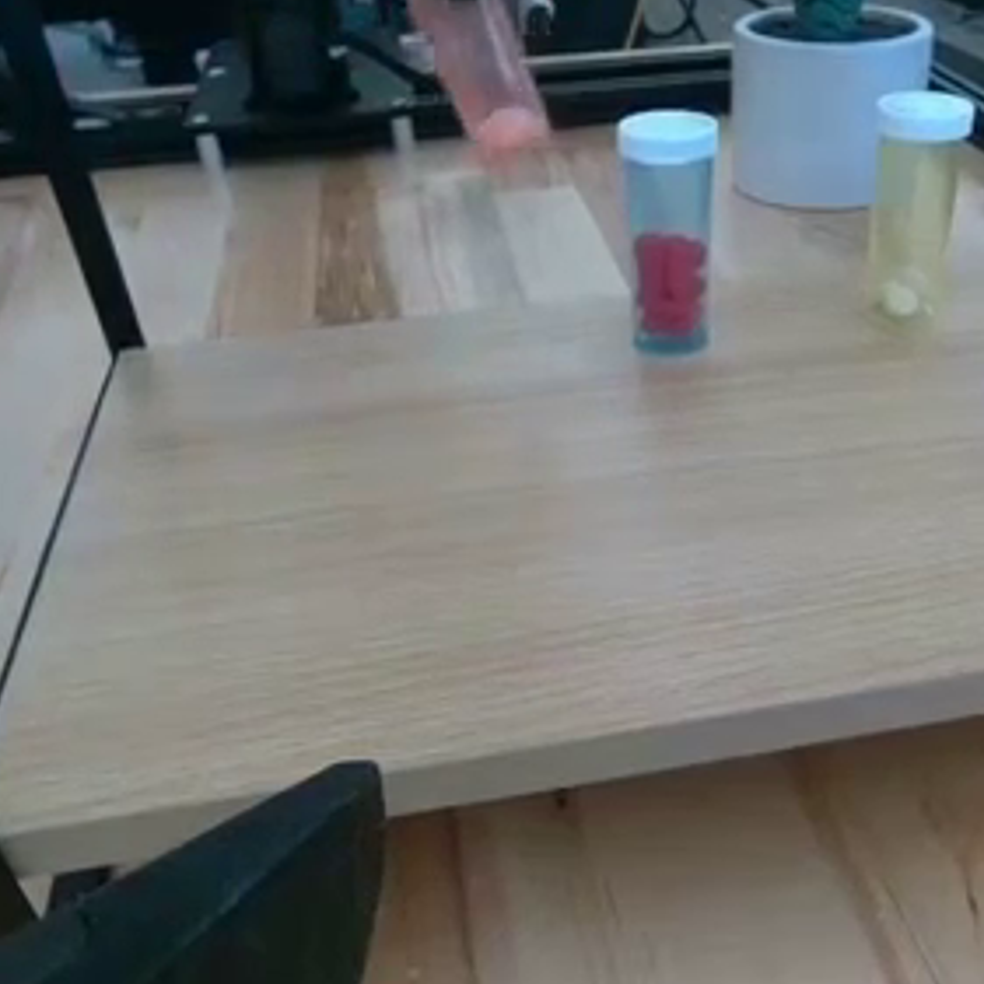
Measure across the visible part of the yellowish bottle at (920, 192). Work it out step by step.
Real size ≈ 7.0 cm
Edges: (913, 318), (927, 91)
Size in the image = sqrt((927 - 913)^2 + (318 - 91)^2) = 227 px
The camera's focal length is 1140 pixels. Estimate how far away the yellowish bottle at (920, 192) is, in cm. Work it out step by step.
Distance from the camera = focal length * real size / size in the image = 1140 * 7.0 / 227 = 35.2 cm
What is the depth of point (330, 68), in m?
0.660
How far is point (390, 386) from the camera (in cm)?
33.9
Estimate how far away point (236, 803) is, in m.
0.217
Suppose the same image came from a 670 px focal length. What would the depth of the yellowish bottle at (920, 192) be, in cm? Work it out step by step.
Distance from the camera = focal length * real size / size in the image = 670 * 7.0 / 227 = 20.7 cm
